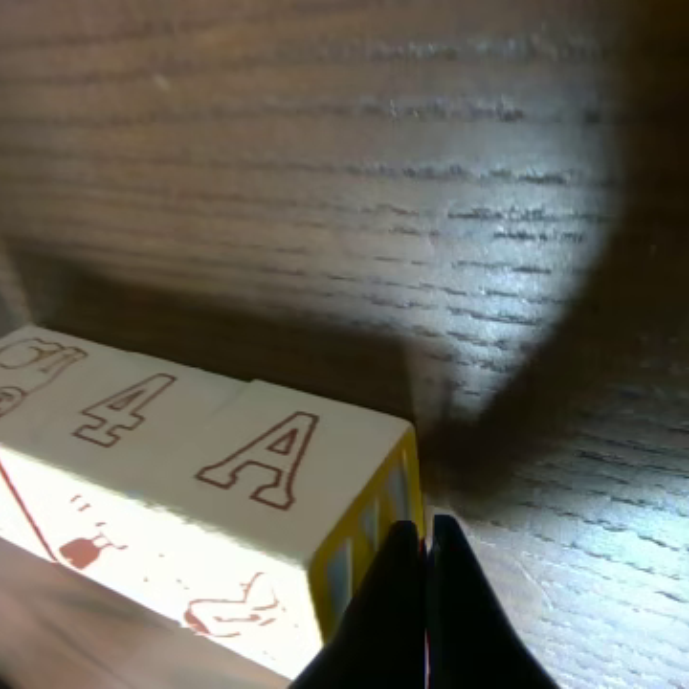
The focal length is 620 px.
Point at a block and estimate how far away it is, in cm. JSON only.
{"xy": [213, 488], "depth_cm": 8.5}
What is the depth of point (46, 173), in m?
0.10
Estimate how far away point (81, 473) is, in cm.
8.9
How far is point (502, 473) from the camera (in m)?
0.09
